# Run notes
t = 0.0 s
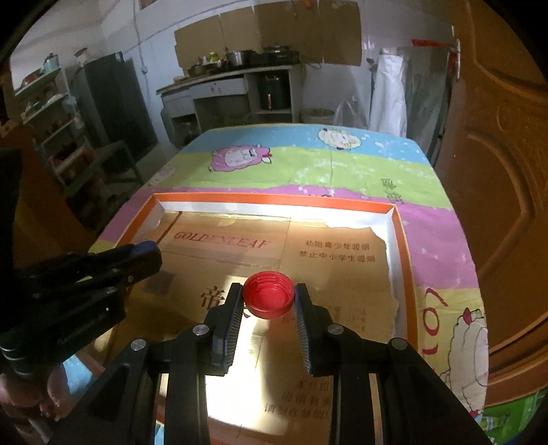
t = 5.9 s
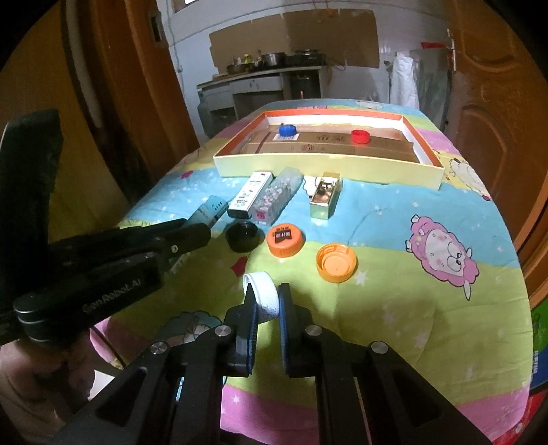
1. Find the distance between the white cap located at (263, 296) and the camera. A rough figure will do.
Around 11 cm.
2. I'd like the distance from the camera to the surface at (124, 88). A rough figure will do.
Around 22 cm.
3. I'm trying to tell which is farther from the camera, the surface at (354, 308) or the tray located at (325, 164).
The tray located at (325, 164).
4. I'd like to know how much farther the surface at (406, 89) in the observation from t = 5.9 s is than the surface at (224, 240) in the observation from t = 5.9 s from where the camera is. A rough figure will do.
Around 73 cm.
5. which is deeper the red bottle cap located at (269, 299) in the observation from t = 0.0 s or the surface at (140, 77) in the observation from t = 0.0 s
The surface at (140, 77) in the observation from t = 0.0 s.
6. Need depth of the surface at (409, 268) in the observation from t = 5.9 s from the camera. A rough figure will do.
Around 14 cm.
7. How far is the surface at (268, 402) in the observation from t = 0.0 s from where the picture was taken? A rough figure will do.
Around 12 cm.
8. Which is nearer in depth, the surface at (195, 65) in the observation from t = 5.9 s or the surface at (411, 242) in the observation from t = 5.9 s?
The surface at (411, 242) in the observation from t = 5.9 s.
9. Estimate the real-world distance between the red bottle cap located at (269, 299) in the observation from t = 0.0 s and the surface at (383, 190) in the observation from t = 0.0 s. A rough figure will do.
Around 23 cm.
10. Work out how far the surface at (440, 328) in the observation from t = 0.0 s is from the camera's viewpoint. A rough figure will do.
Around 13 cm.
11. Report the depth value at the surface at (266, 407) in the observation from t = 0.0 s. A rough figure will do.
Around 11 cm.
